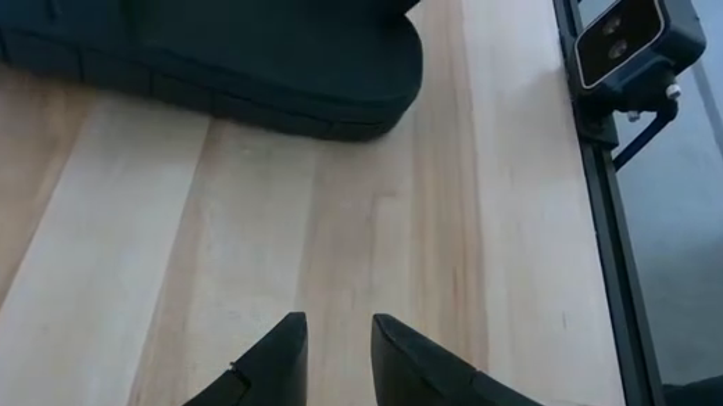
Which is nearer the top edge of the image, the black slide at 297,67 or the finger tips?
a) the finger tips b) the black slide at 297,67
b
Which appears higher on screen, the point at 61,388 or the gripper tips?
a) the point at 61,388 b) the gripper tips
b
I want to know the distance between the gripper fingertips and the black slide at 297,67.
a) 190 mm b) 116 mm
b
